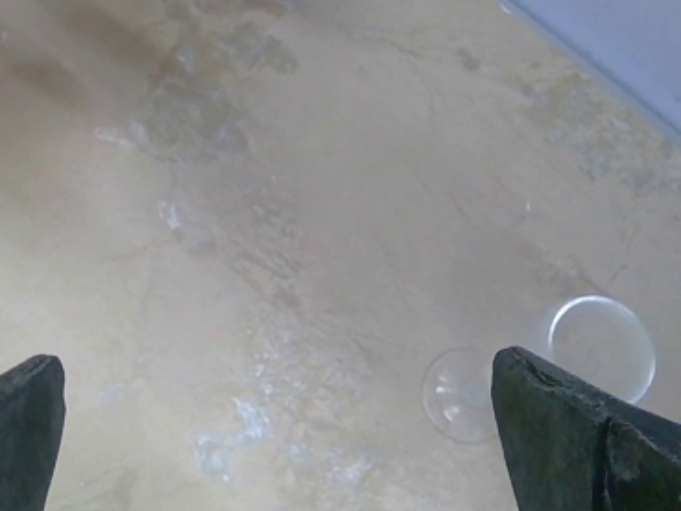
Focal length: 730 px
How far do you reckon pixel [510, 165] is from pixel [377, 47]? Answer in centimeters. around 14.8 centimeters
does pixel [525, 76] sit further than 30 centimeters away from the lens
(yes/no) yes
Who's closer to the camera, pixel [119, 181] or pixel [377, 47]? pixel [119, 181]
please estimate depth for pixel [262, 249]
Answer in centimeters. around 53.8 centimeters
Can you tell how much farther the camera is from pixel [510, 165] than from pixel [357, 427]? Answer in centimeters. around 9.4 centimeters
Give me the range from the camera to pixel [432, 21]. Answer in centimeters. around 63.6 centimeters
